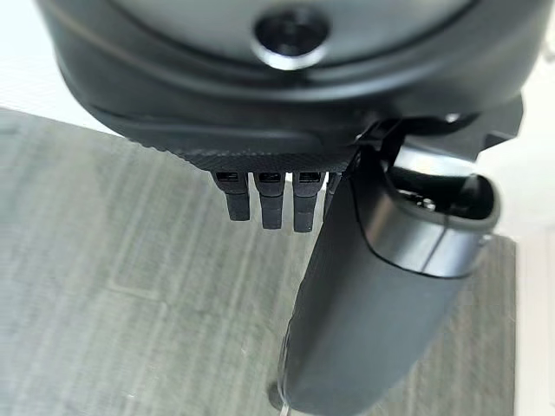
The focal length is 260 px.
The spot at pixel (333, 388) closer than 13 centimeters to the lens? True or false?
True.

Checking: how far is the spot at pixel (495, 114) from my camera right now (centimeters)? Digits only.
6.1

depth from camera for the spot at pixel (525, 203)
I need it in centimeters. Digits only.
63.7

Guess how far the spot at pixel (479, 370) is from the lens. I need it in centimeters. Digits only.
64.0

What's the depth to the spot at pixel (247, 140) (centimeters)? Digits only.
6.3

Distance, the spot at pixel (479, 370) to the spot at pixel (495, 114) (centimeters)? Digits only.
81.3

